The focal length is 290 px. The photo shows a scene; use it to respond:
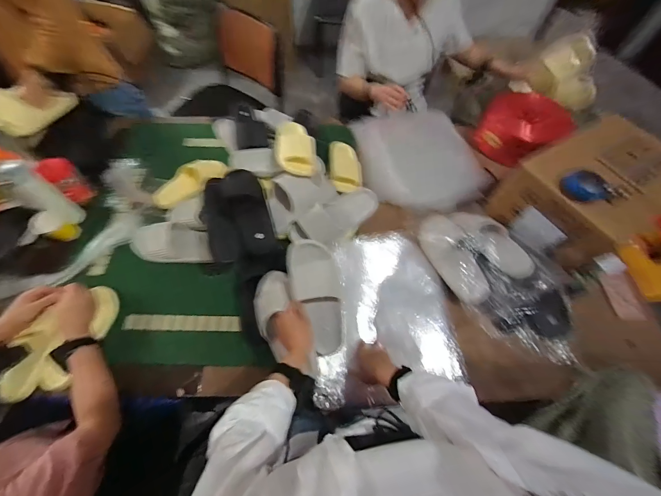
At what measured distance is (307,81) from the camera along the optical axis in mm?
1865

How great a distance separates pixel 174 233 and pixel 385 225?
1.993 feet

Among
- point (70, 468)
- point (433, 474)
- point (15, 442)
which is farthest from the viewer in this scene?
point (15, 442)

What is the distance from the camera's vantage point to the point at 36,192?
0.77 meters

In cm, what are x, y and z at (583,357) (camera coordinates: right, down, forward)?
(77.1, 33.4, 87.4)

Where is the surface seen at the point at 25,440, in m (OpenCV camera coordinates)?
(-0.671, 0.424, 0.628)

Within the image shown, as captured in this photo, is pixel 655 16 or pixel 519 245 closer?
pixel 519 245

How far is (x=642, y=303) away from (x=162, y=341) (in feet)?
4.20

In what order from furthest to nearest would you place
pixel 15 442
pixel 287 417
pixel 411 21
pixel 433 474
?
1. pixel 411 21
2. pixel 15 442
3. pixel 287 417
4. pixel 433 474

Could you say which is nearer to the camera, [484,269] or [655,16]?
[484,269]

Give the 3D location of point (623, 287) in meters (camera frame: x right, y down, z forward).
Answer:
(0.794, 0.109, 0.780)

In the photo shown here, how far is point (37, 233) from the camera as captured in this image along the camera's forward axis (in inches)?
30.62

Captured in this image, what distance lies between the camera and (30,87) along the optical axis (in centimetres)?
87.3

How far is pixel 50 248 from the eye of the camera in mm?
838

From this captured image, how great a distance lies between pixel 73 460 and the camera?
50.9cm

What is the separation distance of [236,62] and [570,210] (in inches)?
57.33

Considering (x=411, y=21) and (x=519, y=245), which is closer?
(x=519, y=245)

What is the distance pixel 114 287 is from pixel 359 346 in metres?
0.69

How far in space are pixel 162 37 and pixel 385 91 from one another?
1752 mm

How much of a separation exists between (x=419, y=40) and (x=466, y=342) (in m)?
1.04

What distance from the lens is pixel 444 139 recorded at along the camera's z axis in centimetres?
114.5

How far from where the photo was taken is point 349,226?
31.05 inches

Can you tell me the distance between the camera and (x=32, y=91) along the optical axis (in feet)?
2.87
